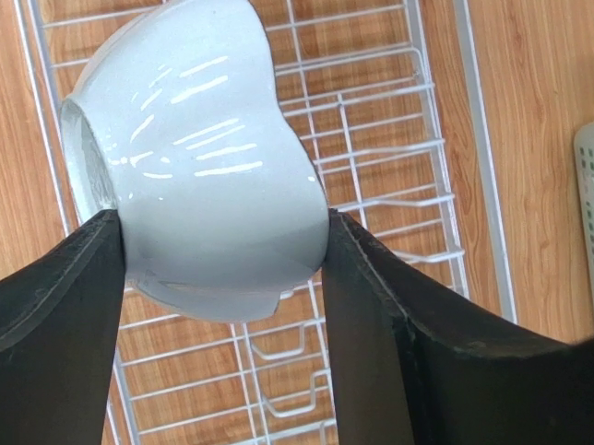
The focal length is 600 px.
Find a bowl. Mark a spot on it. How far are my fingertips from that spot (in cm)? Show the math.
Where the fingertips would meet: at (217, 226), depth ≈ 14.9 cm
Bowl: at (199, 146), depth ≈ 13.3 cm
Forward = object depth − fingertip depth = 13.3 − 14.9 = -1.6 cm
Right of the fingertips ≈ -0.4 cm
Down from the fingertips ≈ -2.0 cm
Straight-line distance = √(forward² + right² + down²) = √((-1.6)² + (-0.4)² + (-2.0)²) = 2.6 cm
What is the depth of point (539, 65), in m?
0.489
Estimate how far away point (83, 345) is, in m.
0.111
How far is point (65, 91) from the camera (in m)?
0.438
